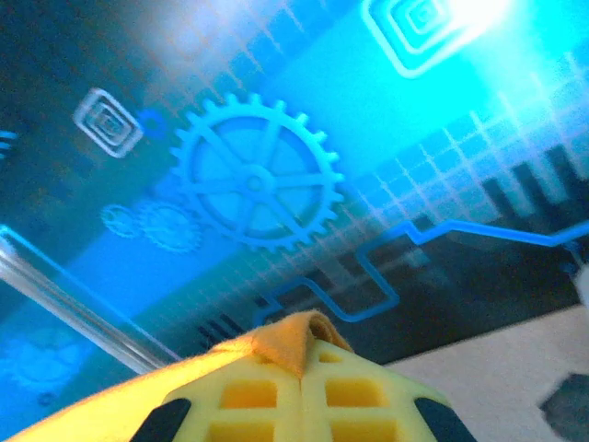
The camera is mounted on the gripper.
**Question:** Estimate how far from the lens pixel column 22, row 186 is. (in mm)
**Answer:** 679 mm.

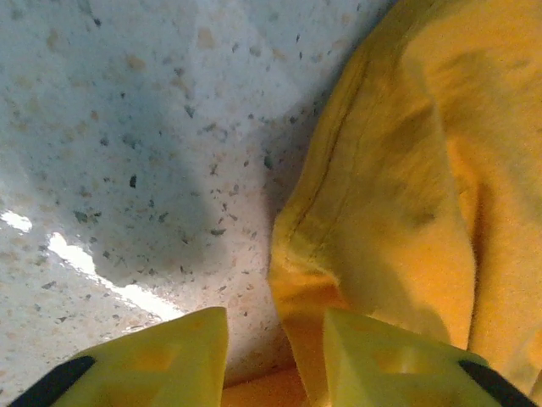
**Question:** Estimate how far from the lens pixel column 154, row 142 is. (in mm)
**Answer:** 83 mm.

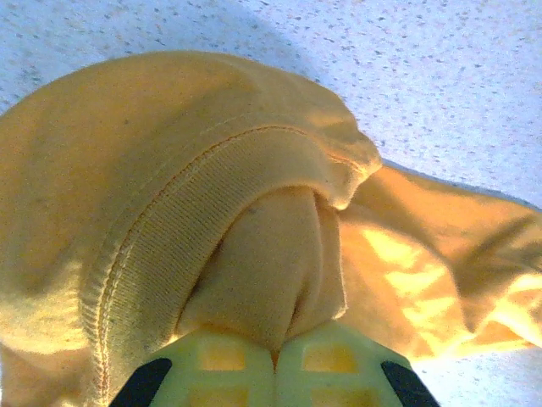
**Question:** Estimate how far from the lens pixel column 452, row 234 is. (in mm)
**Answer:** 265 mm.

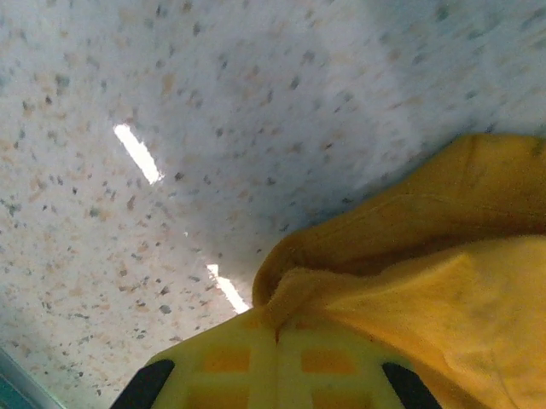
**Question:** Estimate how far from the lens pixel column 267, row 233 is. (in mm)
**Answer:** 101 mm.

